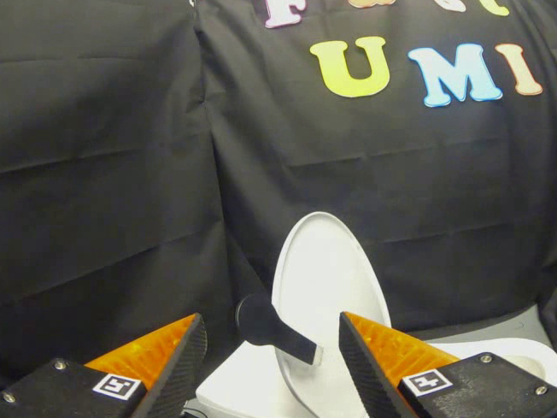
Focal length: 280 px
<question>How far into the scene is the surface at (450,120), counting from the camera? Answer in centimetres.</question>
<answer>About 95.1 cm</answer>
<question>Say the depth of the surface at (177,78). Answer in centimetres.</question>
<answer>About 95.4 cm</answer>
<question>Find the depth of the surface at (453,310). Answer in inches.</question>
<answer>About 41.1 in</answer>
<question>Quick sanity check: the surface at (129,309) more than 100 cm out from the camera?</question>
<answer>No</answer>
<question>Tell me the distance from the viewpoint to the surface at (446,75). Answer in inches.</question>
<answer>About 36.2 in</answer>
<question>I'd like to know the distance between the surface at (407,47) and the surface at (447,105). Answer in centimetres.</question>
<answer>About 35.1 cm</answer>
